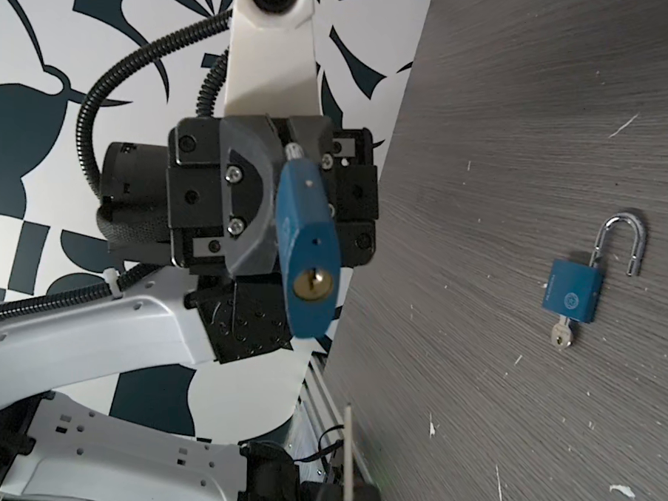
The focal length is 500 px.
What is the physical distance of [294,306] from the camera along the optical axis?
0.449 ft

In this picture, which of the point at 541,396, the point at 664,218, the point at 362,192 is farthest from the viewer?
the point at 541,396

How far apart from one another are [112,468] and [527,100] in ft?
1.542

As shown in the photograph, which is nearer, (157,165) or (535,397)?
(157,165)

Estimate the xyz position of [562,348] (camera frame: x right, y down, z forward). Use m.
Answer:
(0.155, 0.062, 0.335)

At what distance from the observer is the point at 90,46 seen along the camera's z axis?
67.6 cm

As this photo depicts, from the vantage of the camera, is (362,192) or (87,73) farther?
(87,73)

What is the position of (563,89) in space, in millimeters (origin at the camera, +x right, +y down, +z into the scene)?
(190, -125, 399)

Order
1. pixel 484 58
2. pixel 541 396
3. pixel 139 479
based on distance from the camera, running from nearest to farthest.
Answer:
pixel 541 396, pixel 139 479, pixel 484 58

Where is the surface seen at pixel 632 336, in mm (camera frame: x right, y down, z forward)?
(178, 48, 293)

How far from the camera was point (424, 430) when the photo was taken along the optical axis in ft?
1.575

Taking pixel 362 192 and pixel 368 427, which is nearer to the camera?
pixel 362 192

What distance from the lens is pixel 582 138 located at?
14.37 inches

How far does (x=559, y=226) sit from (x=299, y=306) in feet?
0.966

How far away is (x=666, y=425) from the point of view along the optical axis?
0.264 metres

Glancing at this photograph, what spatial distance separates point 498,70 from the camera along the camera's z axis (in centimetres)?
49.7

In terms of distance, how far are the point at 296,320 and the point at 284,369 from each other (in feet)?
2.429

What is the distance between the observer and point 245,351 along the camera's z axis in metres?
0.362

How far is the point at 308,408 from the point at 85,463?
1.377 ft

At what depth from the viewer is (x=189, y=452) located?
47.9cm

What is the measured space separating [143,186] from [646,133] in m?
0.318

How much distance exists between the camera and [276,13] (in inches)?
8.78

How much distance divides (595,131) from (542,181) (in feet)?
0.185
